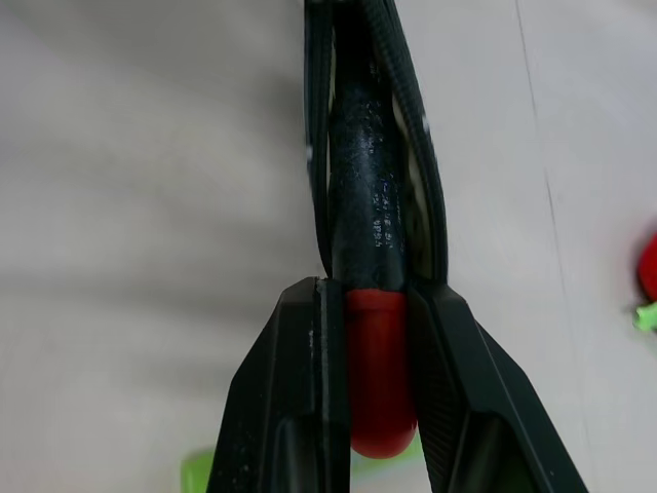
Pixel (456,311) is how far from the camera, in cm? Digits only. 7.4
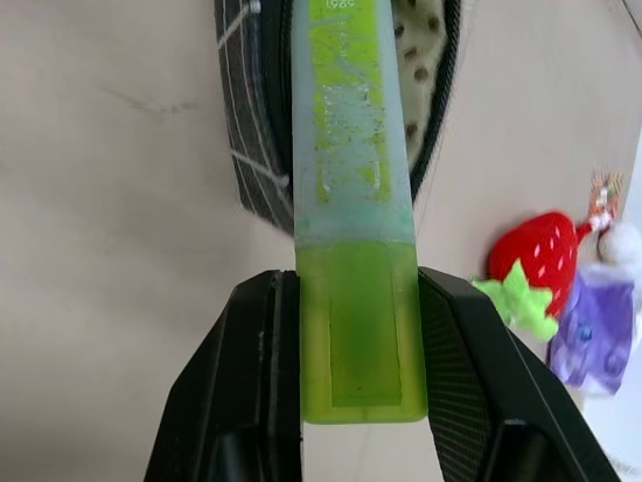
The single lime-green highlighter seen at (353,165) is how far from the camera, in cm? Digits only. 9.9
